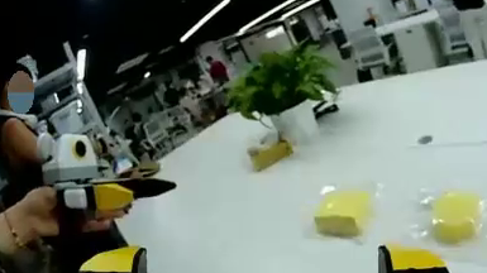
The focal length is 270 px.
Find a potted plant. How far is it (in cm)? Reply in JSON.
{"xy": [277, 90], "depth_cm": 76.3}
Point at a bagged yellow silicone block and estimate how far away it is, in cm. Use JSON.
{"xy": [344, 210], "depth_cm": 42.9}
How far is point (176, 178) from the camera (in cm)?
120.7
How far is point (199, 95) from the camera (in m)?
5.851
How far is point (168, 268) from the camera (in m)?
0.548
